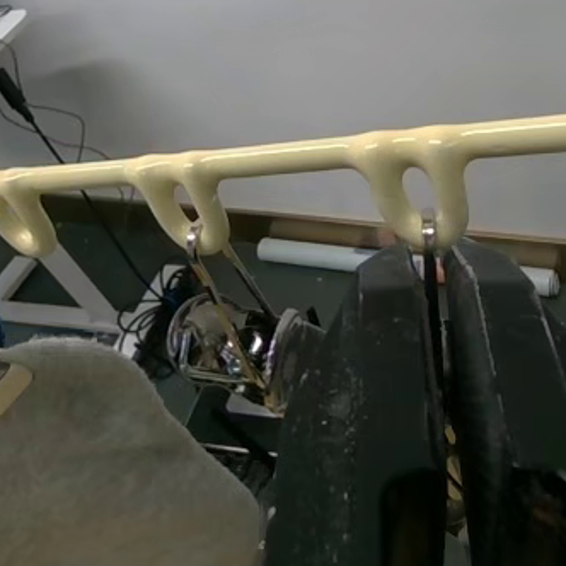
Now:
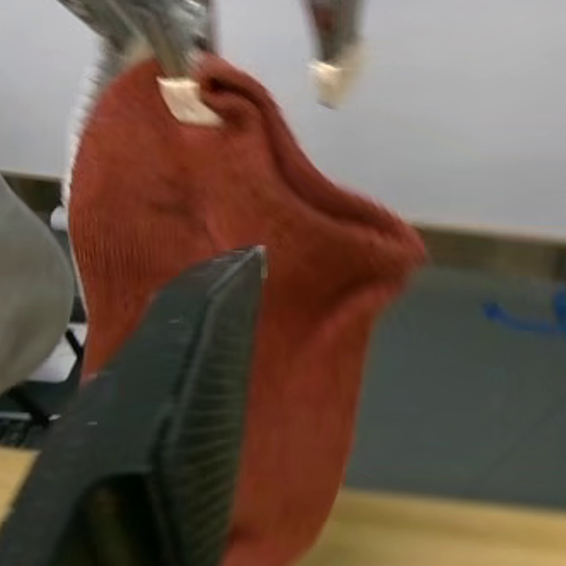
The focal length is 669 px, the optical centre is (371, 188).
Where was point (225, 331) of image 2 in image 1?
on the gripper
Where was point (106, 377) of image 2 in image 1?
on the gripper
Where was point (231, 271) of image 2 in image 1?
on the gripper
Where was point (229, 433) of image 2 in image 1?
on the gripper
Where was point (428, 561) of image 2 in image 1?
out of view
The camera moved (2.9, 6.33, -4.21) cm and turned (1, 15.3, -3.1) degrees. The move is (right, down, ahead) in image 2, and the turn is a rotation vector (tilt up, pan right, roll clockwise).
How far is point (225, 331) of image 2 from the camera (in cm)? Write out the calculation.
In image 1: it moves with the camera, so can't triangulate
Depth: about 7.8 cm
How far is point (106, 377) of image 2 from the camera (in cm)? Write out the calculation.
In image 1: it moves with the camera, so can't triangulate
Depth: about 6.7 cm
